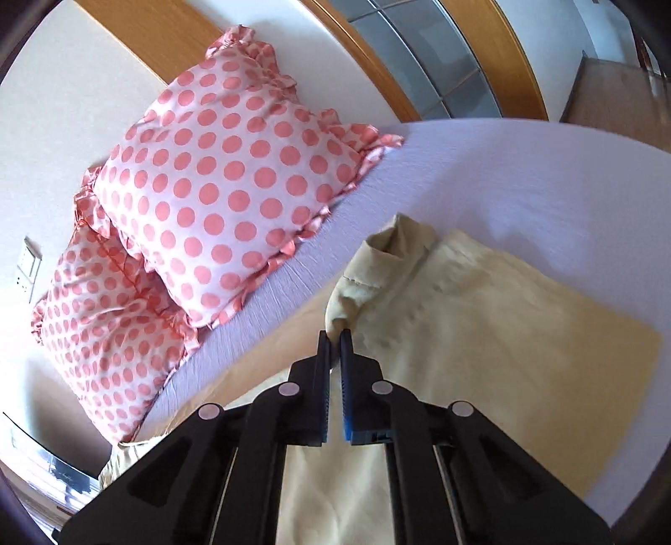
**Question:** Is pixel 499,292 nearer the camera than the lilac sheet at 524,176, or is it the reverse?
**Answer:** pixel 499,292

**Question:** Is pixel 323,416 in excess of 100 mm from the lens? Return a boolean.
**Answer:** false

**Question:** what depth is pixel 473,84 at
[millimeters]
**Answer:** about 950 mm

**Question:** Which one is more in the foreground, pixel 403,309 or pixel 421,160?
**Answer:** pixel 403,309

